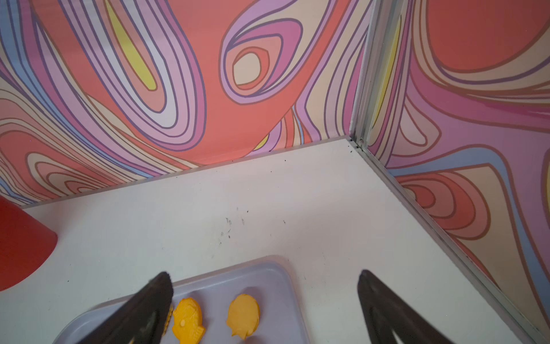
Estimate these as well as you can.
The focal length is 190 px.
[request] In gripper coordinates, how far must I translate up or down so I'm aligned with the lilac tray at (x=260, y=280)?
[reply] Down 16.7 cm
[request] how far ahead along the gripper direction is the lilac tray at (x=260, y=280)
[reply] About 12.1 cm
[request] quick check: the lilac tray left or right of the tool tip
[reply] Left
